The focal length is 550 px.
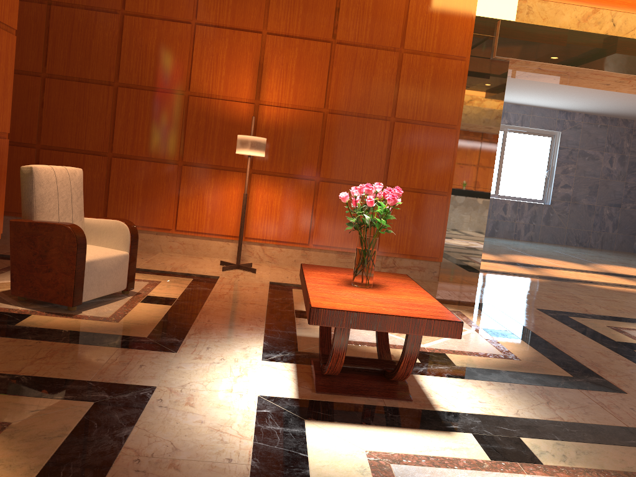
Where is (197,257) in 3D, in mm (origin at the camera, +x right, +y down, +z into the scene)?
(-1405, 479, 6436)

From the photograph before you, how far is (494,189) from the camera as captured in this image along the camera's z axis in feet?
47.4

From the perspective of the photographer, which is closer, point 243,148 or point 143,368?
point 143,368

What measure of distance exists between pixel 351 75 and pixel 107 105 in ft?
9.25

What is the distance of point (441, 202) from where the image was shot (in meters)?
6.61

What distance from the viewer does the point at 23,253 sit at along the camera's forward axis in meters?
3.82

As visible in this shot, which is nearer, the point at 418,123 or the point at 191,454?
the point at 191,454

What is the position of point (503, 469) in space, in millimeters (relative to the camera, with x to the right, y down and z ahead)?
(781, 1065, 2318)

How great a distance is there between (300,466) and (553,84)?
10.8 meters

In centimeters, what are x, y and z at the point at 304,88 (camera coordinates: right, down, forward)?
(-16, -148, 638)

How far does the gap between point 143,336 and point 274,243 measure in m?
3.17

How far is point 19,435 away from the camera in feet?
7.03

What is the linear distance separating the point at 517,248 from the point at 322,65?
7.70 metres

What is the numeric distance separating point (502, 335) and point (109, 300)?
3.13 meters

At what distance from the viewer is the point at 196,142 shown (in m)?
6.35

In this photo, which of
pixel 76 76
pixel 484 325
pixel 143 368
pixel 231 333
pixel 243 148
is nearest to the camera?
pixel 143 368

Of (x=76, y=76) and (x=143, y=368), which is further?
(x=76, y=76)

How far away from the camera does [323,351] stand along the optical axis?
3257mm

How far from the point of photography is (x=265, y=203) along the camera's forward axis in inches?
255

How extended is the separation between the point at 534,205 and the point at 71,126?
1179cm

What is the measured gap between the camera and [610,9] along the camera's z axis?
6570 millimetres

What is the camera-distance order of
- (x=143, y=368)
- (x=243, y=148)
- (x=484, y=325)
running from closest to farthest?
1. (x=143, y=368)
2. (x=484, y=325)
3. (x=243, y=148)

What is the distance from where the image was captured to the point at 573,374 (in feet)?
12.1
